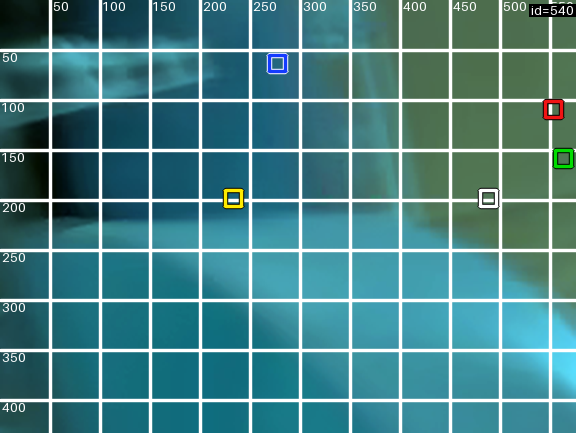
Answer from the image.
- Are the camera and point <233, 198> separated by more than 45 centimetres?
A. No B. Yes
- A
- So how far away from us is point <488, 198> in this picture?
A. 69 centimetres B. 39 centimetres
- A
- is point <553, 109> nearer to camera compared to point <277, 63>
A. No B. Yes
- A
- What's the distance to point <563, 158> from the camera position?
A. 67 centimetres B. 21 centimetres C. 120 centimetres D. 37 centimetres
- A
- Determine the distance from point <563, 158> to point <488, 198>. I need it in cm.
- 7 centimetres
